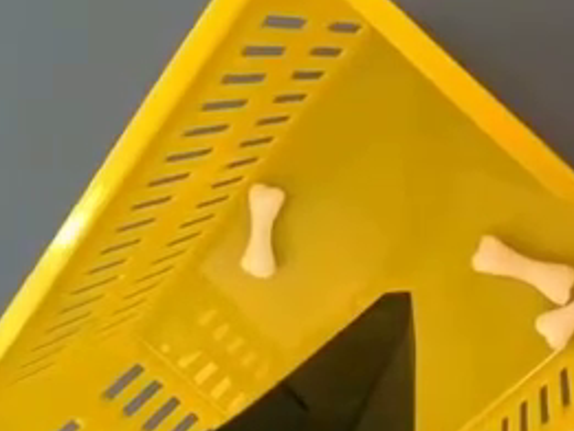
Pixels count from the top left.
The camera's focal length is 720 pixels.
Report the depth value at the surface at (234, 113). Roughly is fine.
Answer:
15cm
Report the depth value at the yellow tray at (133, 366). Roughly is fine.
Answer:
22cm
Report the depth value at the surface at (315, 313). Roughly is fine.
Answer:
20cm
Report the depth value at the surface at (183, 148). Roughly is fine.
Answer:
15cm
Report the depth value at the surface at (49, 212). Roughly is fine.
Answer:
23cm
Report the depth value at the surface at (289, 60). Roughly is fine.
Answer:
15cm
